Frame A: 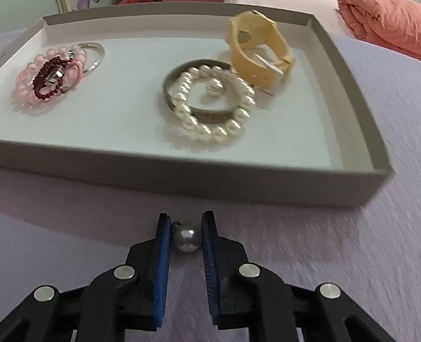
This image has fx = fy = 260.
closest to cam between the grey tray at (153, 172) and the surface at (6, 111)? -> the grey tray at (153, 172)
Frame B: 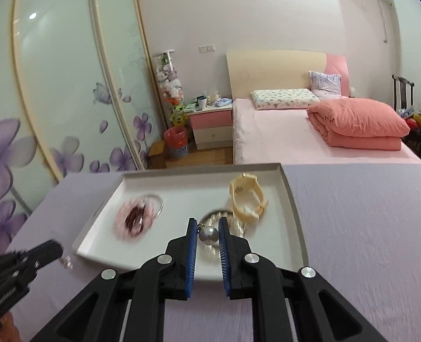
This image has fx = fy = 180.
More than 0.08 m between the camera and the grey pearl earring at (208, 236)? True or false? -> true
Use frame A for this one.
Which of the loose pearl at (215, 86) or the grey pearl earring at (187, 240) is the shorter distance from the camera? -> That would be the grey pearl earring.
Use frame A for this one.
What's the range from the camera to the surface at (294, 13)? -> 0.229 m, roughly.
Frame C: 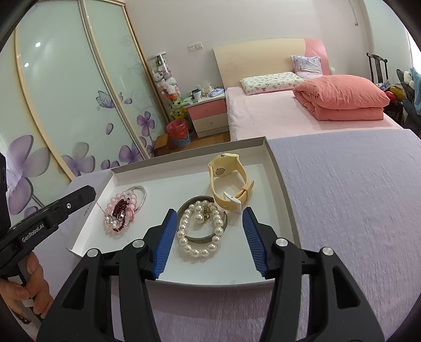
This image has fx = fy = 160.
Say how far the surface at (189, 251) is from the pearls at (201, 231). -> roughly 0.032 m
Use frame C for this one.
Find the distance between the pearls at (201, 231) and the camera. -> 0.184 m.
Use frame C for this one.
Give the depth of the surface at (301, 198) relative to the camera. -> Maybe 0.178 m.
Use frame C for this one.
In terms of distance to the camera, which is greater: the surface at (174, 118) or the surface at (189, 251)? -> It would be the surface at (174, 118).
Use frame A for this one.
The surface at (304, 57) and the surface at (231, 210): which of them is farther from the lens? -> It would be the surface at (304, 57).
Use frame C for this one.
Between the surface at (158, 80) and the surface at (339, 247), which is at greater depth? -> The surface at (158, 80), I'd say.
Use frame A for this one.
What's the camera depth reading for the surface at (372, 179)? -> Estimated at 0.112 m.
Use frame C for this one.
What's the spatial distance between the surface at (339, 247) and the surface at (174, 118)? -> The distance is about 2.112 m.
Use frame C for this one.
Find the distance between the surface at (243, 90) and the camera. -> Roughly 1.626 m.
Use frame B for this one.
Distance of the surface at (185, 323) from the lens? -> I'd say 0.147 m.
